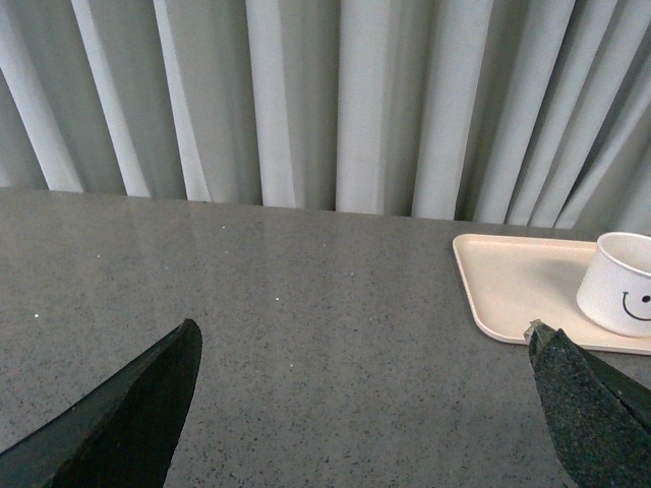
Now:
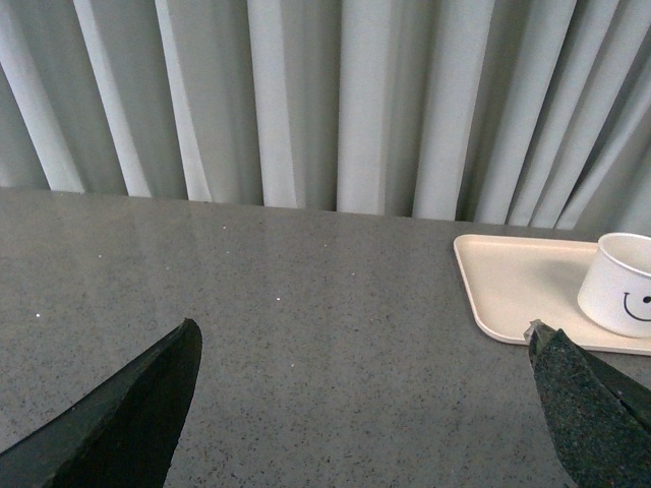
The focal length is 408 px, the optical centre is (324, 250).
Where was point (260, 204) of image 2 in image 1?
[259, 204]
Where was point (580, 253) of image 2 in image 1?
[579, 253]
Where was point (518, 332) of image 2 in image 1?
[517, 332]
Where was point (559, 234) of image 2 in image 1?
[559, 233]
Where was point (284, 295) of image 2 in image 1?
[283, 295]
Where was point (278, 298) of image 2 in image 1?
[277, 298]
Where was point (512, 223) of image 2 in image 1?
[511, 222]
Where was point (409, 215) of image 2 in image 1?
[408, 214]
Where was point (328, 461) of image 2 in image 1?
[326, 461]
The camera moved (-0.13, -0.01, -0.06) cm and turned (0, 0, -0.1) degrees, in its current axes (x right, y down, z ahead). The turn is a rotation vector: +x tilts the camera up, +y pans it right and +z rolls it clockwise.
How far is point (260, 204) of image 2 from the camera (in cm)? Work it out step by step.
In image 1: (259, 204)
Lens distortion: small
With the camera's turn undone = (259, 204) rotated by (0, 0, 0.1) degrees = (259, 204)
Disparity in x = 259 - 260 = -1 px, too small to triangulate
Depth by eye: about 74.9 cm
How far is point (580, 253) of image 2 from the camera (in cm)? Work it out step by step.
In image 1: (579, 253)
Lens distortion: small
With the camera's turn undone = (579, 253) rotated by (0, 0, 0.1) degrees = (579, 253)
Disparity in x = 579 - 580 = -1 px, too small to triangulate
Depth by eye: about 59.0 cm
